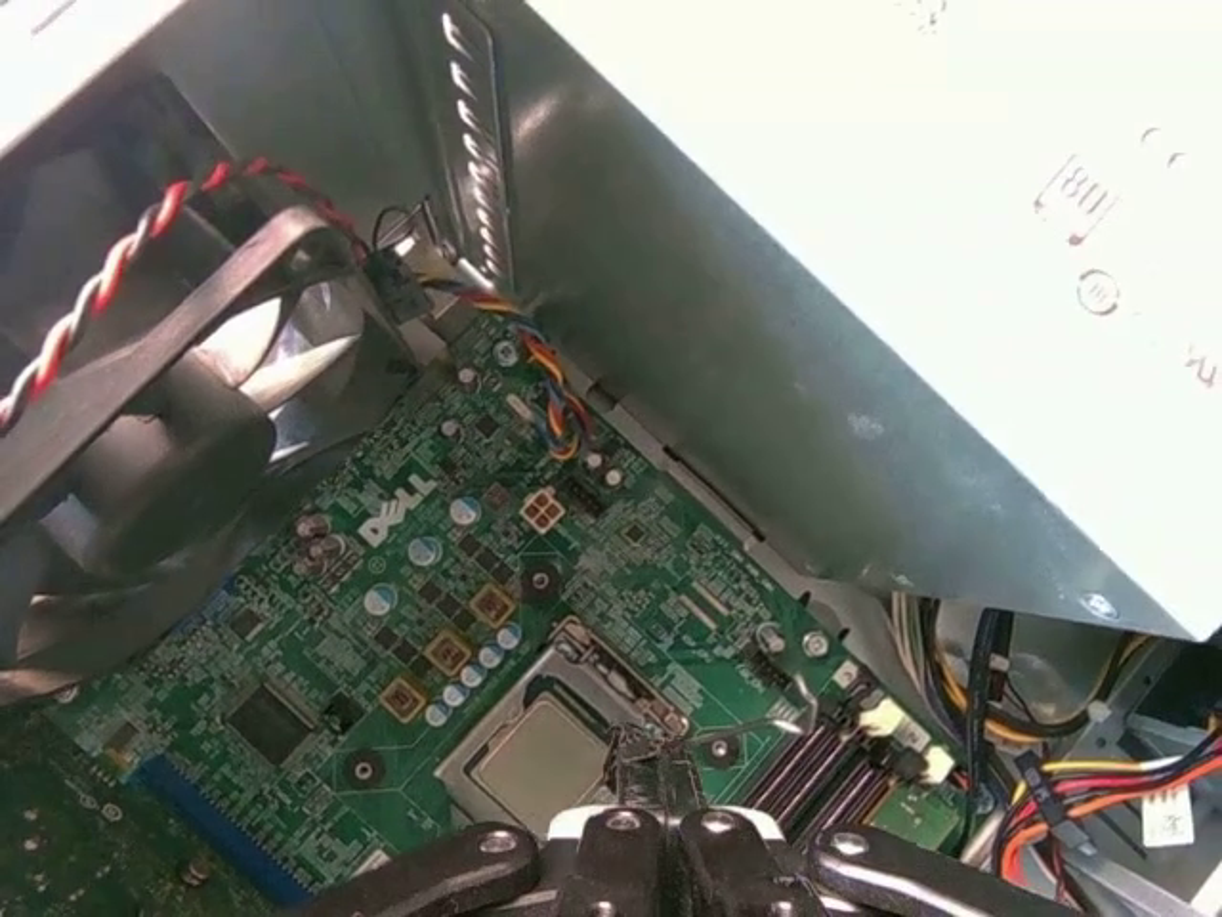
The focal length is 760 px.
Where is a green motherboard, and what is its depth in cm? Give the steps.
Pixel: (308, 717)
Edges: (263, 870), (681, 487)
Size in pixels = sqrt((681 - 263)^2 + (870 - 487)^2) = 567 px
Physical size ≈ 16.6 cm
Distance from the camera = focal length * physical size / size in pixels = 760 * 16.6 / 567 = 22.3 cm
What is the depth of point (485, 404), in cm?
23.6
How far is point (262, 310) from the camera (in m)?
0.121
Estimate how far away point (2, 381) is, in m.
0.087
